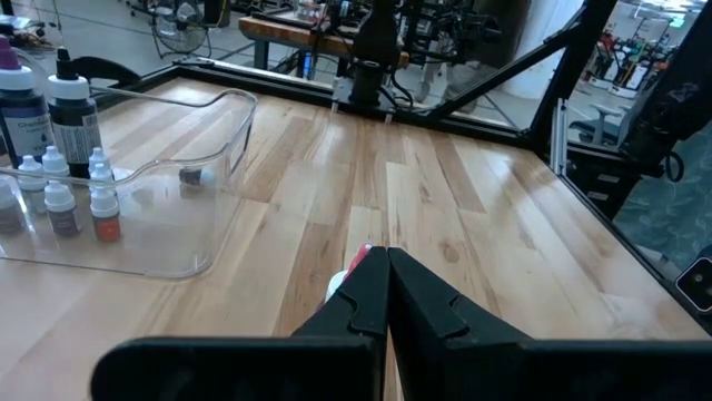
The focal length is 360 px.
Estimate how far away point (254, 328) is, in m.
0.26
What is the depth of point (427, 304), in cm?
6.9
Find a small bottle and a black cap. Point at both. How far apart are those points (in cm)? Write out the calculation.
Small bottle: pixel (60, 204), depth ~ 26.6 cm
Black cap: pixel (68, 74), depth ~ 30.8 cm
Offset in the image plane ~ 11.6 cm
Depth offset = 30.8 - 26.6 = 4.2 cm
Straight-line distance = sqrt(offset in the image plane**2 + depth offset**2) = sqrt(11.6**2 + 4.2**2) = 12.3 cm
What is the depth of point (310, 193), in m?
0.43
